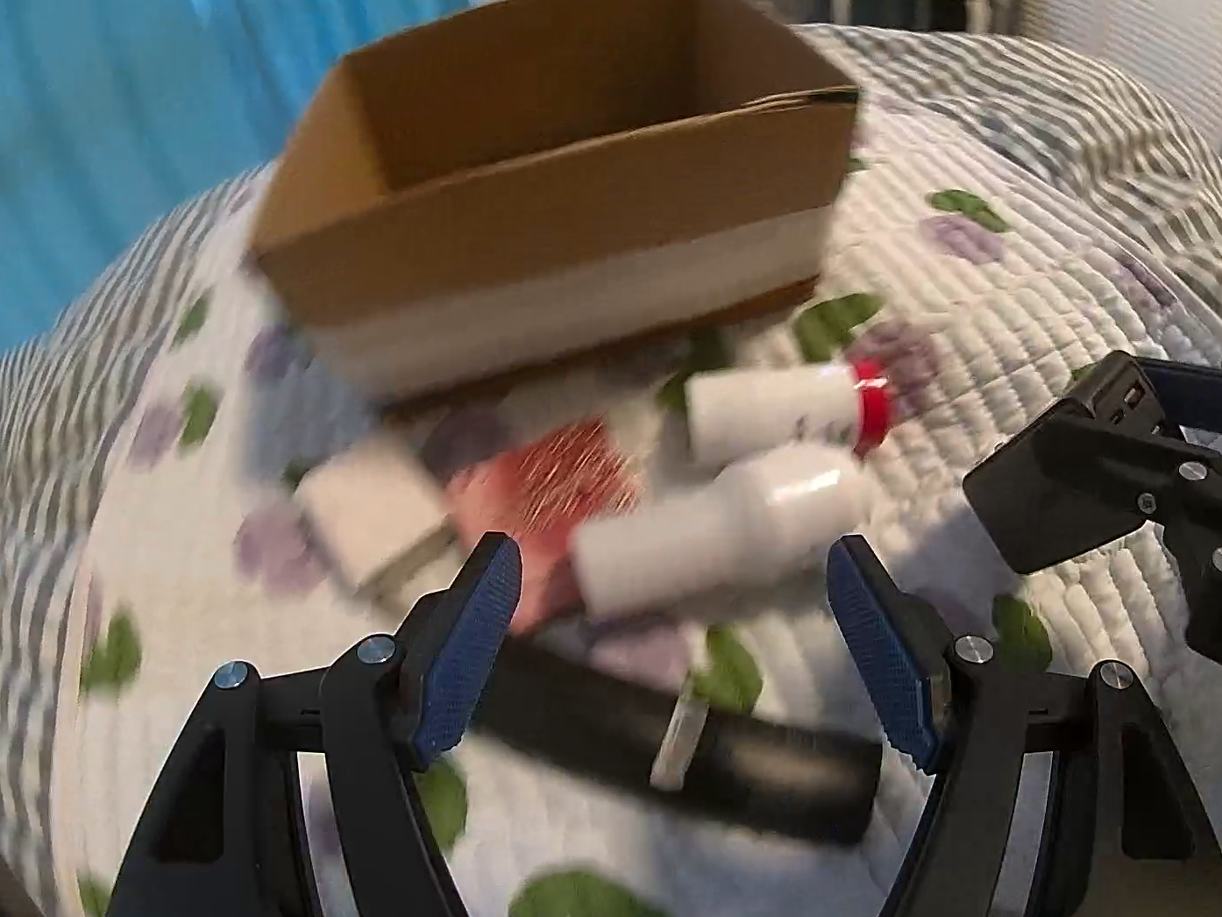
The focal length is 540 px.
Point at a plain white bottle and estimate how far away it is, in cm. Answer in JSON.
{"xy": [771, 513], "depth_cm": 17.0}
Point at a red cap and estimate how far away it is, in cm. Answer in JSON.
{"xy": [874, 390], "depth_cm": 19.5}
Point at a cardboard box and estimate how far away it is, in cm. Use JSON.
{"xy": [543, 176], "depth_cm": 15.4}
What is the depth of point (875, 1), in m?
1.65
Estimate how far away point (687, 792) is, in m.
0.14
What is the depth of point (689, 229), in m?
0.19
